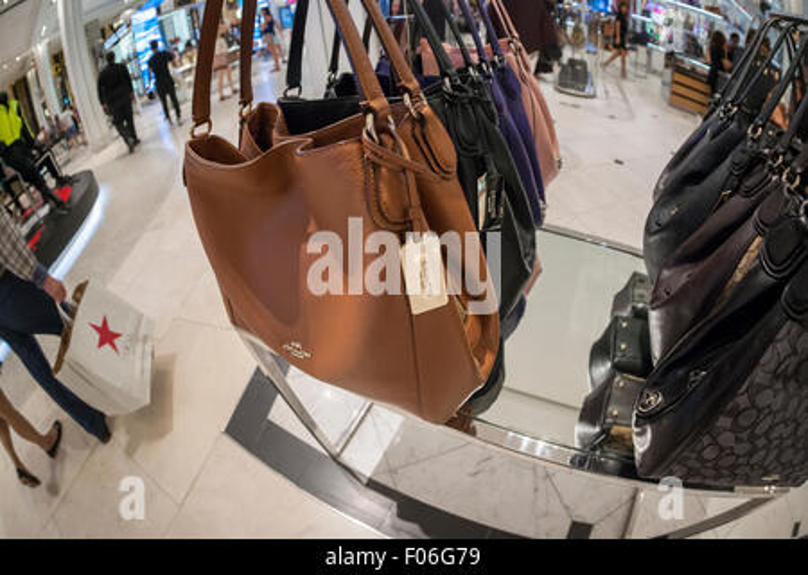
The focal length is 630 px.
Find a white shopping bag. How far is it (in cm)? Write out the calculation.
Position in the image: (106, 353)
Edge pixels: (92, 283), (119, 414)
Size in pixels = √((119 − 92)² + (414 − 283)²) = 134 px
Physical size ≈ 31.9 cm
Distance from the camera = focal length × physical size ÷ size in pixels = 630 × 31.9 ÷ 134 = 150.0 cm
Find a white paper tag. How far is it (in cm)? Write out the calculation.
Position in the image: (424, 272)
Edge pixels: (419, 234), (426, 311)
Size in pixels = √((426 − 419)² + (311 − 234)²) = 77 px
Physical size ≈ 9.2 cm
Distance from the camera = focal length × physical size ÷ size in pixels = 630 × 9.2 ÷ 77 = 75.3 cm
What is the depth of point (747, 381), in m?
0.74
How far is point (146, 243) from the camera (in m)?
2.12
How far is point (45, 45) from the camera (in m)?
1.34
